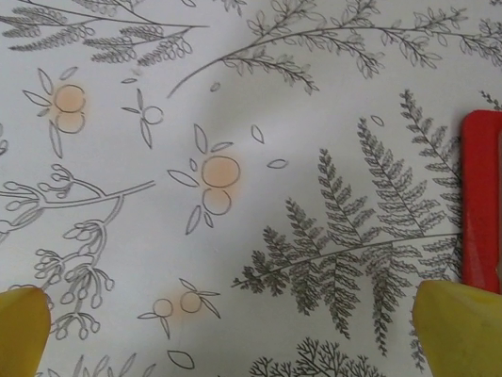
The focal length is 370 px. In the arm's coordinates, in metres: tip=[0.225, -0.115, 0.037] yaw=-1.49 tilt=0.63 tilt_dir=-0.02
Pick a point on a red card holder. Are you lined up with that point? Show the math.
Red card holder: pixel (482, 125)
Spot straight below the gripper: (224, 288)
Gap right in the picture ≈ 0.090 m
Gap up in the picture ≈ 0.053 m
Picture right, in the arm's axes = (cos(yaw), sin(yaw)) = (cos(-1.49), sin(-1.49)) = (0.081, -0.997)
Picture up, in the arm's axes = (-sin(yaw), cos(yaw)) = (0.997, 0.081)
Move = gap right × picture right + gap up × picture up = 0.090 × (0.081, -0.997) + 0.053 × (0.997, 0.081) = (0.060, -0.085) m
Target = tip + move = (0.225, -0.115) + (0.060, -0.085) = (0.285, -0.200) m
Length of the move = √(0.060² + (-0.085)²) = 0.104 m
Lined up (within 0.02 m)? 0.104 ≥ 0.02, so no
